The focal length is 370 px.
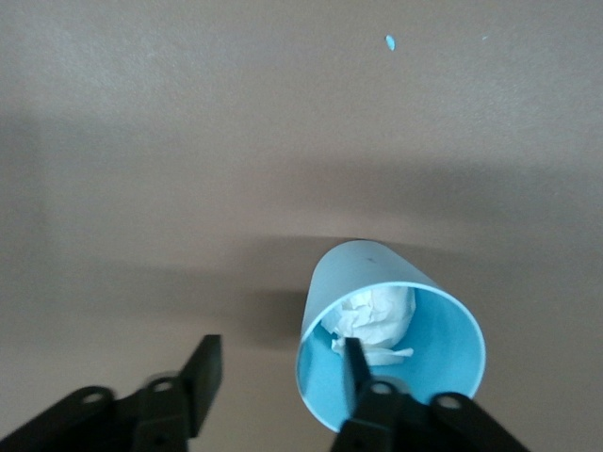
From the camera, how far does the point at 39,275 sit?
0.726ft

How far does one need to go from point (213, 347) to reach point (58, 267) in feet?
0.449

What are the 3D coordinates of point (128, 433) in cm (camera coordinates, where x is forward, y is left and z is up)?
(10.4, 5.0, -5.8)

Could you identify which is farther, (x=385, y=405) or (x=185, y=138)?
(x=185, y=138)

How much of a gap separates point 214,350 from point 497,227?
175 mm

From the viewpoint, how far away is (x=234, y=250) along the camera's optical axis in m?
0.219

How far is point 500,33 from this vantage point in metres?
0.187

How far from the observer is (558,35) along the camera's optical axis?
0.617 ft

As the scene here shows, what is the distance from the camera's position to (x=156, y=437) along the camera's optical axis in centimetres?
8.5

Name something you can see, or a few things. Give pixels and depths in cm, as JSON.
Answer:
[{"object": "paper wad", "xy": [373, 320], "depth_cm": 19.2}]

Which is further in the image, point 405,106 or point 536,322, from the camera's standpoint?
point 536,322

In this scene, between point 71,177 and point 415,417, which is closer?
point 415,417

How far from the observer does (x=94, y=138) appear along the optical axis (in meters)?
0.199

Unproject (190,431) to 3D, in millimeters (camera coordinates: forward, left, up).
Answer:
(120, 38, -67)

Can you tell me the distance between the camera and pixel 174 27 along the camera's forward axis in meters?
0.184

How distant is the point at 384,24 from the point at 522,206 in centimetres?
13.0

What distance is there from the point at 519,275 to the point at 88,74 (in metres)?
0.274

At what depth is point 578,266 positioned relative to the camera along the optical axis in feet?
0.741
